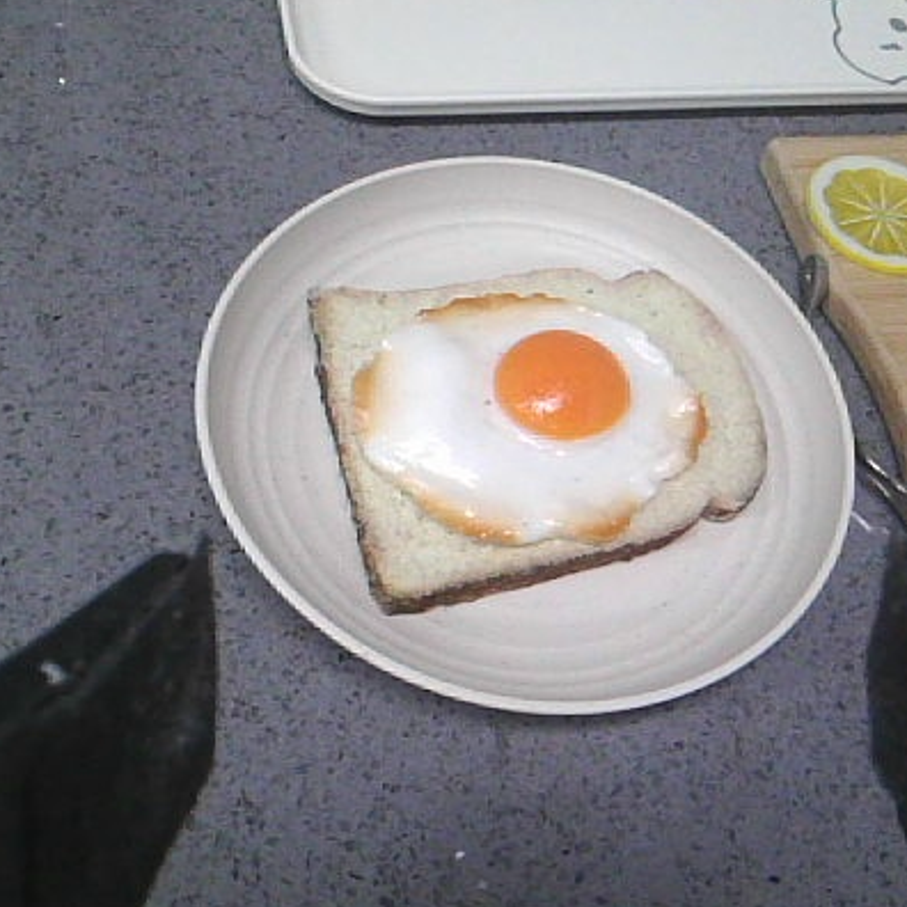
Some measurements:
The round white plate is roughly 19 cm across.
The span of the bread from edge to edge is 13 cm.
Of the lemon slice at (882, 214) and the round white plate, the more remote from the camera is the lemon slice.
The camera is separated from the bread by 30 cm.
